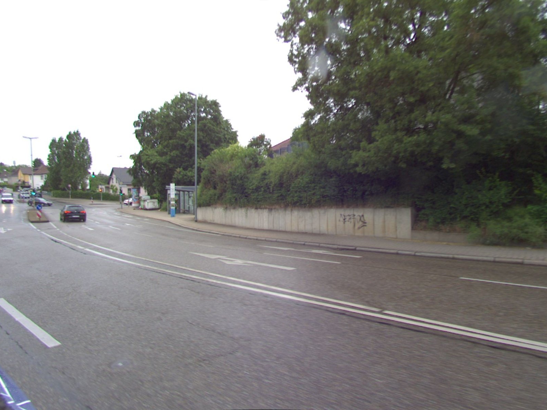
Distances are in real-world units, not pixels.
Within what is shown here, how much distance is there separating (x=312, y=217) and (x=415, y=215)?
5.08m

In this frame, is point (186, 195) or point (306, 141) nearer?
point (306, 141)

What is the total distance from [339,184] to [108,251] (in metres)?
9.91

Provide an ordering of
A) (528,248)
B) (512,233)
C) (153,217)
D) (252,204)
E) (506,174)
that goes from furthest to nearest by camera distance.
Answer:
(153,217) → (252,204) → (506,174) → (512,233) → (528,248)

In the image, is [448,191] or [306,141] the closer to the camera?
[448,191]

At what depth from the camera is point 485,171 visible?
1400 cm

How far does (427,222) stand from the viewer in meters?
13.3

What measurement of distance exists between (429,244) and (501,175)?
11.4ft

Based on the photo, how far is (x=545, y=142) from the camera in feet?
33.7

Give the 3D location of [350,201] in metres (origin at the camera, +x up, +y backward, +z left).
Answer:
(0.15, -15.53, -3.50)

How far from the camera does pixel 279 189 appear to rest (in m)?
18.9

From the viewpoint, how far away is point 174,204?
3516 cm

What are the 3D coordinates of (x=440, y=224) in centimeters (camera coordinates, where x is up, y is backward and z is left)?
(-70, -1290, -623)

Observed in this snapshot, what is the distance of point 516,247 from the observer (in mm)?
10776

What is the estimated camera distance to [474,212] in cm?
1195

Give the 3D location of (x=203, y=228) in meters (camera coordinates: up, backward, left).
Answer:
(-1.57, -23.50, 4.85)

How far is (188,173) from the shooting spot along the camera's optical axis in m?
47.4

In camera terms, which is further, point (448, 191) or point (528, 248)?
point (448, 191)

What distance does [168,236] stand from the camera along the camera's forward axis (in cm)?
1832

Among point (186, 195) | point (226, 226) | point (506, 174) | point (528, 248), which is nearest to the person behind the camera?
point (528, 248)

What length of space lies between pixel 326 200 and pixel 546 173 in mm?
8376

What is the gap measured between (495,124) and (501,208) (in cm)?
276

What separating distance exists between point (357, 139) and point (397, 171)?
2.03 m
